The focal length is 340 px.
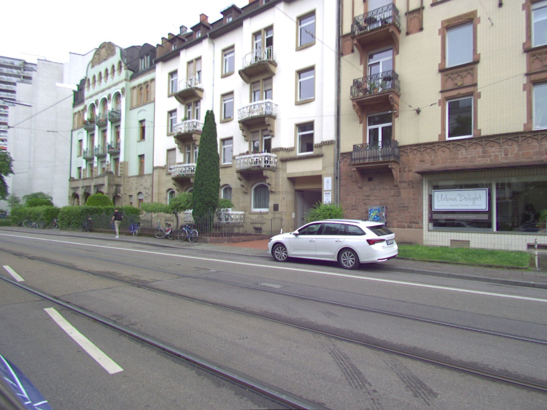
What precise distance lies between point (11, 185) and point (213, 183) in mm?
63513

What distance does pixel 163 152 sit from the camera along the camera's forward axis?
32.1 m

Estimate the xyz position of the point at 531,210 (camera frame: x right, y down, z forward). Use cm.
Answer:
(1393, 30, 1803)

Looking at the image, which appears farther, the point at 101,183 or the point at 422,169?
the point at 101,183

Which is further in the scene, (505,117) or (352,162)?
(352,162)

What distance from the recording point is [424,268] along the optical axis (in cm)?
1039

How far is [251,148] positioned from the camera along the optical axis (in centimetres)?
2461

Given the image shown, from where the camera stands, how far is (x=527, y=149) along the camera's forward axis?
14.3 metres

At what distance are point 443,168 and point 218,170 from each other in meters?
12.0

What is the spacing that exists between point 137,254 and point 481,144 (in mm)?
15634

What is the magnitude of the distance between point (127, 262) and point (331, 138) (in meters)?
13.6

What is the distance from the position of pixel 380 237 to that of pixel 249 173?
1536cm

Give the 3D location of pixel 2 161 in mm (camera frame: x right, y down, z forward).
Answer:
(-41479, -6497, 53472)

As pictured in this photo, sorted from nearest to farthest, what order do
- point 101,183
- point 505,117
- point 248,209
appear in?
point 505,117, point 248,209, point 101,183

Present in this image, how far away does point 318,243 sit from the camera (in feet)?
35.7

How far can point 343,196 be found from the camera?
19802 mm

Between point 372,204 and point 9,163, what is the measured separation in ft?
193

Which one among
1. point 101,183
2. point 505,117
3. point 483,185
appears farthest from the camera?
point 101,183

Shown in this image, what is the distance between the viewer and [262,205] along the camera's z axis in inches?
961

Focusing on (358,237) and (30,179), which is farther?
(30,179)

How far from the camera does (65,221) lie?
3057 centimetres

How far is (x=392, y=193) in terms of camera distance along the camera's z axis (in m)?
17.9

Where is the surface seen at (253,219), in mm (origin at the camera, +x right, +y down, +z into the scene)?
(-1364, 970, 23848)
